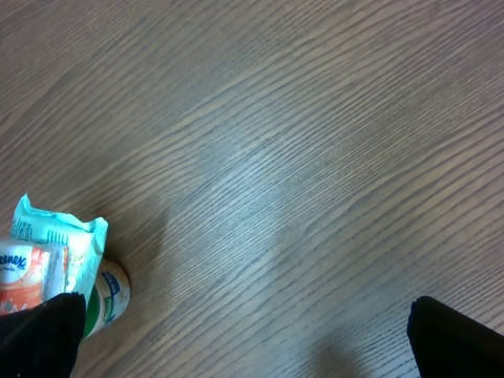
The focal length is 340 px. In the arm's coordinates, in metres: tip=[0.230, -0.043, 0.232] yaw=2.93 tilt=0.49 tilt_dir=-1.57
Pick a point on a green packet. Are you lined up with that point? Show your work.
Green packet: pixel (42, 226)
Spot straight below the gripper: (276, 235)
Error right in the picture ≈ -0.170 m
Error up in the picture ≈ 0.014 m
Picture right, in the arm's axes = (cos(yaw), sin(yaw)) = (cos(2.93), sin(2.93)) = (-0.978, 0.210)
Picture up, in the arm's axes = (-sin(yaw), cos(yaw)) = (-0.210, -0.978)
Move = error right × picture right + error up × picture up = -0.170 × (-0.978, 0.210) + 0.014 × (-0.210, -0.978) = (0.163, -0.049) m
Target = tip + move = (0.230, -0.043) + (0.163, -0.049) = (0.393, -0.092) m
Distance to move = √(0.163² + (-0.049)²) = 0.170 m
Lined up (within 0.02 m)? 0.170 ≥ 0.02, so no
